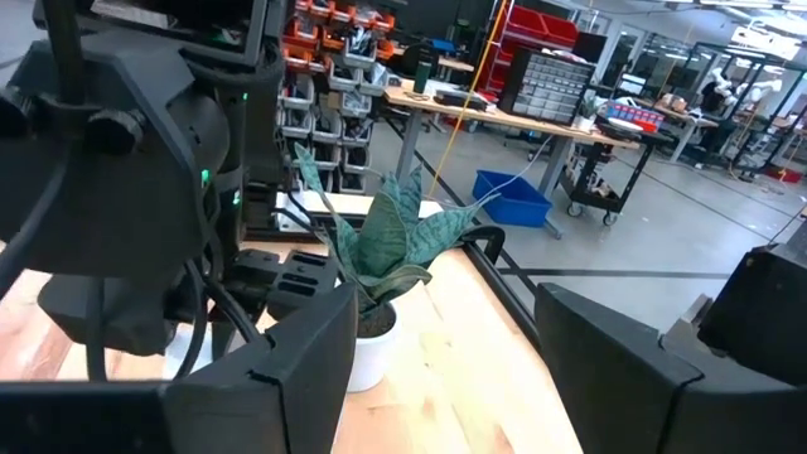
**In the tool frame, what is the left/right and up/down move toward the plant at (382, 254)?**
32 millimetres to the left and 94 millimetres down

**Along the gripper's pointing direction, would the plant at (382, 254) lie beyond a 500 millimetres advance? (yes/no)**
No

